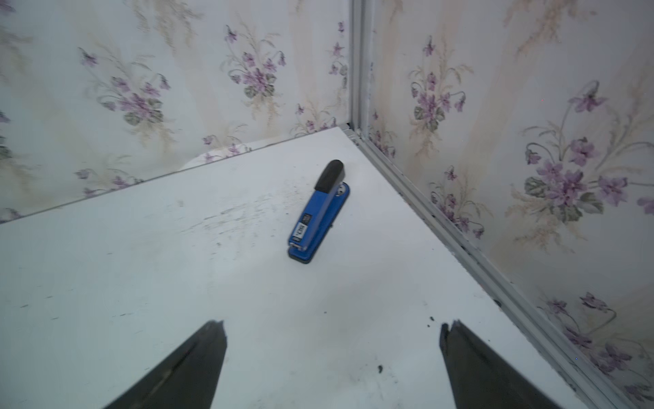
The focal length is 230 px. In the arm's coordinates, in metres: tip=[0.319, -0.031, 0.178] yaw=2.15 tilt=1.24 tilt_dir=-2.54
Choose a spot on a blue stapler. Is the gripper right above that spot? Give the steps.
Blue stapler: pixel (318, 216)
Spot straight below the gripper: (339, 398)
Error right in the picture ≈ -0.023 m
Error up in the picture ≈ 0.186 m
Picture right, in the arm's axes = (cos(yaw), sin(yaw)) = (cos(2.15), sin(2.15)) = (-0.547, 0.837)
Picture up, in the arm's axes = (-sin(yaw), cos(yaw)) = (-0.837, -0.547)
Move = error right · picture right + error up · picture up = -0.023 · (-0.547, 0.837) + 0.186 · (-0.837, -0.547) = (-0.143, -0.121) m
Target = tip + move = (0.319, -0.031) + (-0.143, -0.121) = (0.176, -0.152) m
Distance to move = √((-0.143)² + (-0.121)²) = 0.187 m
Lined up (within 0.02 m)? 0.187 ≥ 0.02, so no
